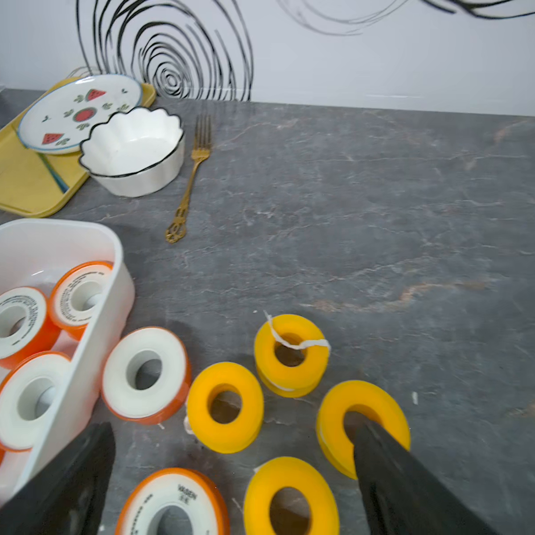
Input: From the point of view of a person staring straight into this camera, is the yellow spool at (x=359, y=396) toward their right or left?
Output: Left.
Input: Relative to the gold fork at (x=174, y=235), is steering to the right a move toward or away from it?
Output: Away from.
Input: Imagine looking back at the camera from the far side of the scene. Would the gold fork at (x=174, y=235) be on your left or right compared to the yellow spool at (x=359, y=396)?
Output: Right.
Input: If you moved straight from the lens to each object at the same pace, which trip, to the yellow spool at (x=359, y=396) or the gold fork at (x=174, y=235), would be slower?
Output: The gold fork.
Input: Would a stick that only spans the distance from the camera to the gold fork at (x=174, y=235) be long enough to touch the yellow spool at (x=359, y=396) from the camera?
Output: Yes.
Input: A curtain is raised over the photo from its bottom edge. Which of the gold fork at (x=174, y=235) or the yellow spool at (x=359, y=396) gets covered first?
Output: The yellow spool.
